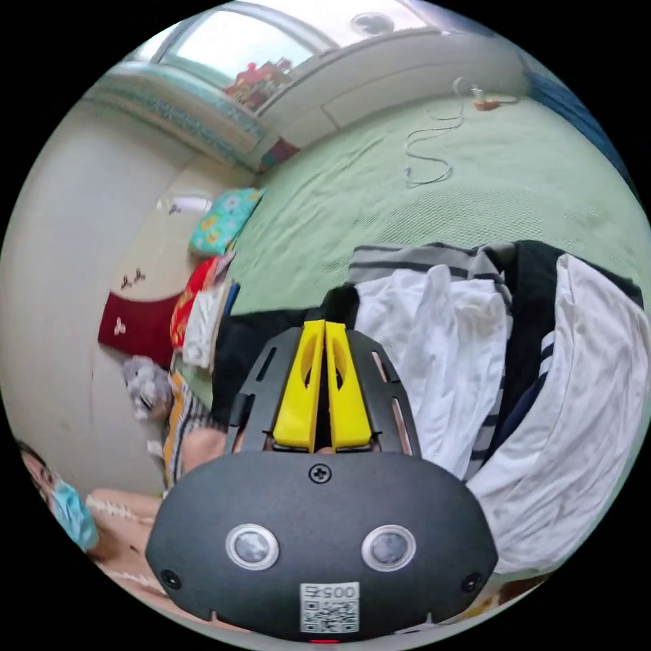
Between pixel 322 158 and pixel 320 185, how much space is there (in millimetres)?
298

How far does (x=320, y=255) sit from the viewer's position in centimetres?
40.8

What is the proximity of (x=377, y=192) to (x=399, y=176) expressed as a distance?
7.5 cm

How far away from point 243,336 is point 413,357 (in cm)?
45.2

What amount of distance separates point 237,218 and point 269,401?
1149mm

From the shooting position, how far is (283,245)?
1.745 feet

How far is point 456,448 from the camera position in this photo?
114 mm

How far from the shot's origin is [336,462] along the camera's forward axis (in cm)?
4.8

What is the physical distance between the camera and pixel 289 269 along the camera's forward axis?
46.6cm

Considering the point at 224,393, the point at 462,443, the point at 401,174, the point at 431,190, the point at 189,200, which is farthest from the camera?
the point at 189,200

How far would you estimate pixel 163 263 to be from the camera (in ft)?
2.78

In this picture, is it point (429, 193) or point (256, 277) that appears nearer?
point (429, 193)

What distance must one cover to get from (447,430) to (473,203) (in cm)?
33.9

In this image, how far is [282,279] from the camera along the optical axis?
1.551ft

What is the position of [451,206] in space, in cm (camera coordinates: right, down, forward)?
(21.2, -21.1, 24.3)

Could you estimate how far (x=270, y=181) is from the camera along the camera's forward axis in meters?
0.97

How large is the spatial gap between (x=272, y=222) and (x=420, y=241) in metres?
0.61

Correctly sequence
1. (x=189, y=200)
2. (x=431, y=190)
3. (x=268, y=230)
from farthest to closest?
(x=189, y=200) → (x=268, y=230) → (x=431, y=190)

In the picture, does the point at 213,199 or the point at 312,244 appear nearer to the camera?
the point at 312,244

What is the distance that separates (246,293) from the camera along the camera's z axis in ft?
1.92

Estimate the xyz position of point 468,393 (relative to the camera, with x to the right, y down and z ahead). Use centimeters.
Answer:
(12.1, 5.4, 13.1)

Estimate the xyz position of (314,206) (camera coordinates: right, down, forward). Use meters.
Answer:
(-0.039, -0.376, 0.509)

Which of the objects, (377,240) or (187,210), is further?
(187,210)
